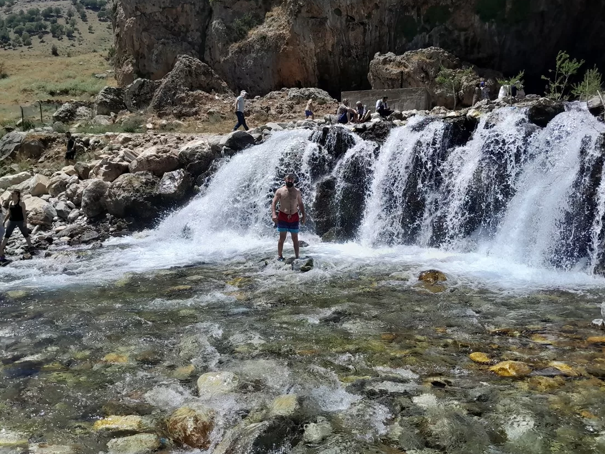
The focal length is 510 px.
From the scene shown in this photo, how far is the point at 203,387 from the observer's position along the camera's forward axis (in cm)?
421

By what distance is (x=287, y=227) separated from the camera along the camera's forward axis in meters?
8.22

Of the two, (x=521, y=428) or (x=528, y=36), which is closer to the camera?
(x=521, y=428)

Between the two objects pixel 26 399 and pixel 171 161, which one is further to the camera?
pixel 171 161

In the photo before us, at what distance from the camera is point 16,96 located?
28341 mm

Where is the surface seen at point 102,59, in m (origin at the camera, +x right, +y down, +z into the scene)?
(-16.18, -13.55, 41.10)

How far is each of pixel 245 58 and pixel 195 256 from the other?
15.7 meters

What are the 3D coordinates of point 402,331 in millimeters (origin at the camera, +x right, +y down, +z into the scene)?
(1060, 1107, 5429)

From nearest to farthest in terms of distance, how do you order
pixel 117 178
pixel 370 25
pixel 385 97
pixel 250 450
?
1. pixel 250 450
2. pixel 117 178
3. pixel 385 97
4. pixel 370 25

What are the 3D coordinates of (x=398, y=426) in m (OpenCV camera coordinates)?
(0.67, 1.40, 3.59)

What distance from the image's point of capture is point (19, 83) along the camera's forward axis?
104 feet

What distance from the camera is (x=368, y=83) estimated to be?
2211 centimetres

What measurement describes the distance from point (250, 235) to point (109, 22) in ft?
216

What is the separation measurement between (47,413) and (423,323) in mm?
3755

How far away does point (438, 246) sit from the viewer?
9.61 m

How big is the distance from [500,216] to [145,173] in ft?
26.8

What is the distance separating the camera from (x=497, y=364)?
4.50m

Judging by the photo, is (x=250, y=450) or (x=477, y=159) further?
(x=477, y=159)

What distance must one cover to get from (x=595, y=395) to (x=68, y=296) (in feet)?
20.6

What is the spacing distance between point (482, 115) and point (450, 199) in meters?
2.01

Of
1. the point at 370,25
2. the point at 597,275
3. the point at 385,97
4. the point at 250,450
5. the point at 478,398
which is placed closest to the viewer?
the point at 250,450

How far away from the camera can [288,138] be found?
1255cm

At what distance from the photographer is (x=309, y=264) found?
319 inches
